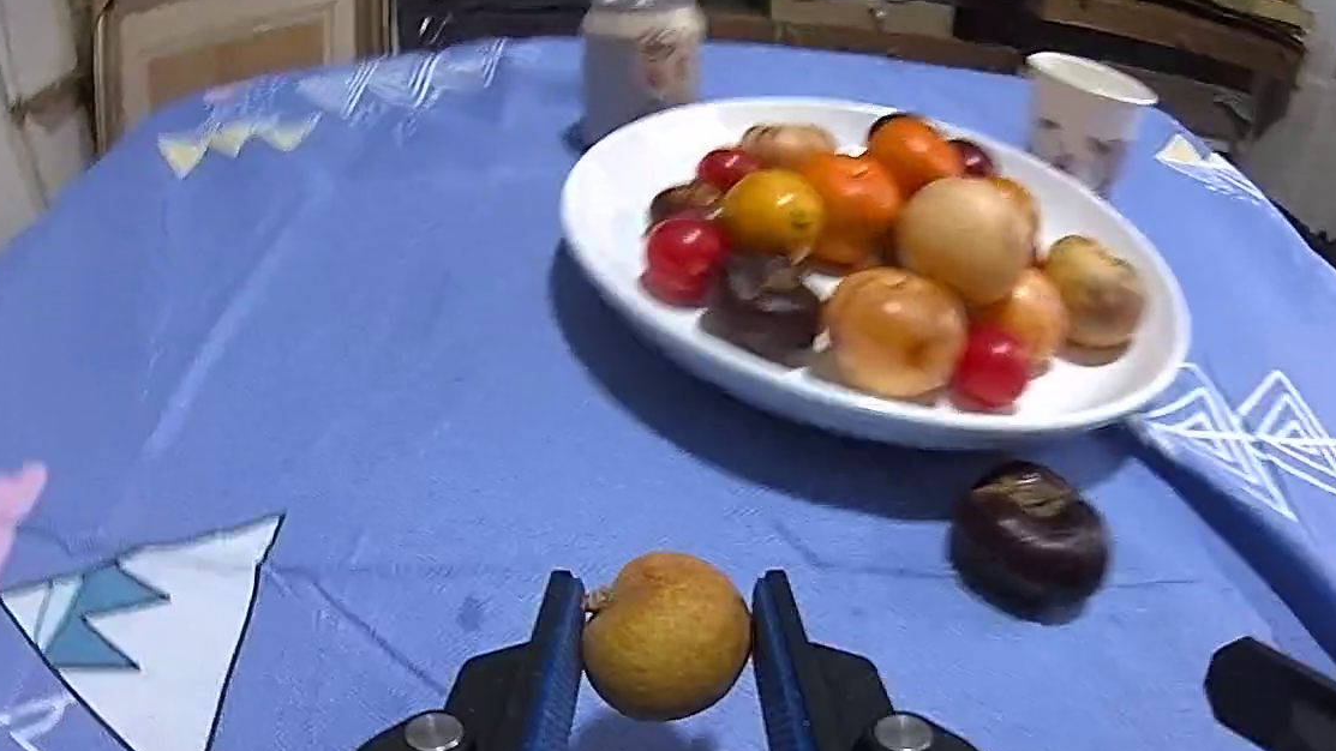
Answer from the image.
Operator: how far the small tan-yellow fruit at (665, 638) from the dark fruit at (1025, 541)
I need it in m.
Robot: Close to 0.114 meters.
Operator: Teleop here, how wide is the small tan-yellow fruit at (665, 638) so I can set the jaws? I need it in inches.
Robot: About 1.1 inches, judging by the image.
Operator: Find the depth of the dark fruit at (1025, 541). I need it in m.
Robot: 0.174 meters or so.
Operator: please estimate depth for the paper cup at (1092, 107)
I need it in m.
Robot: It's roughly 0.306 meters from the lens.
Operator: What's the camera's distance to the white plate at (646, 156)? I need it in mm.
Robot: Roughly 321 millimeters from the viewpoint.
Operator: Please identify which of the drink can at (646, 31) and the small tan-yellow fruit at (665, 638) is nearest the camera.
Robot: The small tan-yellow fruit is nearer.
